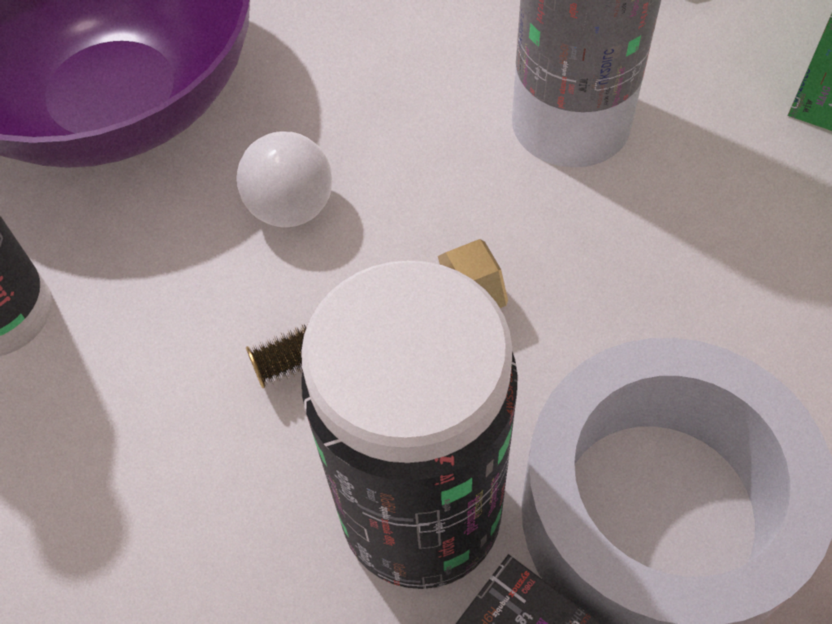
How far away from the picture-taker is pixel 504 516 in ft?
1.308

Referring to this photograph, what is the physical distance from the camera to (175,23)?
0.530 m

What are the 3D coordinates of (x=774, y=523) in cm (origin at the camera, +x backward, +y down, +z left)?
(-36.1, 7.7, -13.0)

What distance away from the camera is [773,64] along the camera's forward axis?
1.686 feet

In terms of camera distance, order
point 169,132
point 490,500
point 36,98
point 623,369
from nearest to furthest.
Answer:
point 490,500
point 623,369
point 169,132
point 36,98

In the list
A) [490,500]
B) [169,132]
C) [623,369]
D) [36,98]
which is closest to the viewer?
[490,500]

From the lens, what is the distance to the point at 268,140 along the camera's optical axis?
1.460 feet

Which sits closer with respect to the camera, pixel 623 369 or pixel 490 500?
pixel 490 500

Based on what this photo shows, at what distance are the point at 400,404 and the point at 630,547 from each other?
0.166 meters

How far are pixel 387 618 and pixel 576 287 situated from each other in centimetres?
16.9

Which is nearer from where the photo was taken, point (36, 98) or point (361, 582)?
point (361, 582)

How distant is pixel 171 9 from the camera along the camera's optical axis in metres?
0.531

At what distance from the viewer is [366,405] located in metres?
0.267

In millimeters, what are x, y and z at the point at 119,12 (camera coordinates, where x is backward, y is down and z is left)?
(-537, -162, 161)

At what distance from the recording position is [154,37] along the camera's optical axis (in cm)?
53.2

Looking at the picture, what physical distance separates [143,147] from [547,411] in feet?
0.733

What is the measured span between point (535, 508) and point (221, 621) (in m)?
0.130

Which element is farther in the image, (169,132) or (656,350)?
(169,132)

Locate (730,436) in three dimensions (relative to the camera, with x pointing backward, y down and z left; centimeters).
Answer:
(-39.2, 4.9, -12.4)

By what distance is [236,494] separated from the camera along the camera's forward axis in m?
0.407

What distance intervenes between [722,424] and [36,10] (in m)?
0.405

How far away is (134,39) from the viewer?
0.533 metres

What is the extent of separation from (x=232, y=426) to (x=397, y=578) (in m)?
0.101
